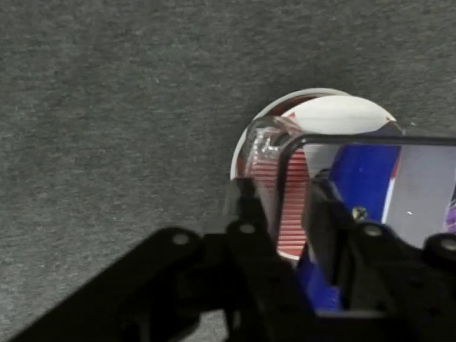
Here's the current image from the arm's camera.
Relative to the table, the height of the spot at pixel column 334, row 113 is 3.5 cm.
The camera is 24.8 cm above the table.
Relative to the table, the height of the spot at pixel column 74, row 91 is 0.0 cm.
